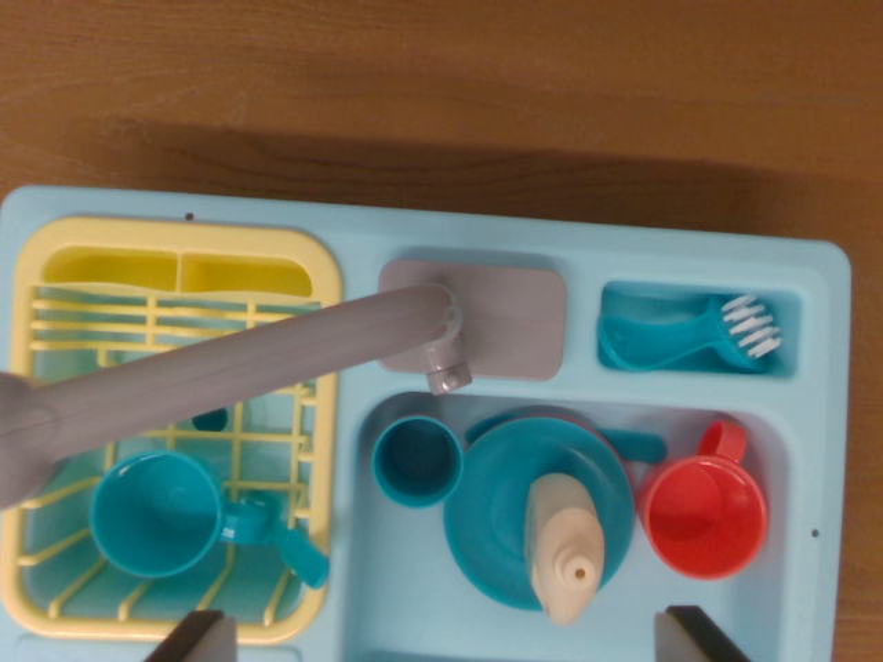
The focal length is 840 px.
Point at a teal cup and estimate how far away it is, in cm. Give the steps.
Position in the image: (418, 459)
Edges: (373, 462), (461, 462)
Size in the image = 461 − 373 = 88 px
True size ≈ 5.7 cm
Depth = focal length × true size / size in the image = 840 × 5.7 / 88 = 54.4 cm
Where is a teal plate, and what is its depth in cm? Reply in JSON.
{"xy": [490, 538], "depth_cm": 59.1}
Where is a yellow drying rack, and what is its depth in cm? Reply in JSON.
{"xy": [324, 414], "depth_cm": 52.5}
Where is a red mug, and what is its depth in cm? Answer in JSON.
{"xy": [704, 515], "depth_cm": 60.0}
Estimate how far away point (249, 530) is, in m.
0.556
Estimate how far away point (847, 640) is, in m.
0.665
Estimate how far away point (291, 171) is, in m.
0.660
